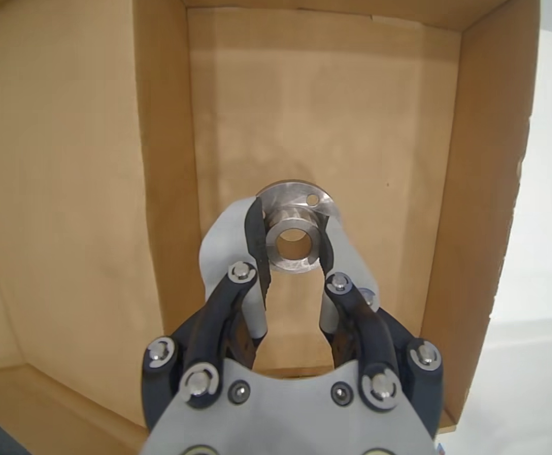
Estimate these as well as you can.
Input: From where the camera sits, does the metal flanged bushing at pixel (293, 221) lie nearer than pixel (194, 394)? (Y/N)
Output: N
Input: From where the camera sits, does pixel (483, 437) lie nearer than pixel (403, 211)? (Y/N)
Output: N
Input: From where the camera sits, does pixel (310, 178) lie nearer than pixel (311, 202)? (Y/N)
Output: N
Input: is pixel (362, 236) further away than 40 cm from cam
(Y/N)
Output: N
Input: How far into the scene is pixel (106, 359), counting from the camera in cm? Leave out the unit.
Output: 18.1
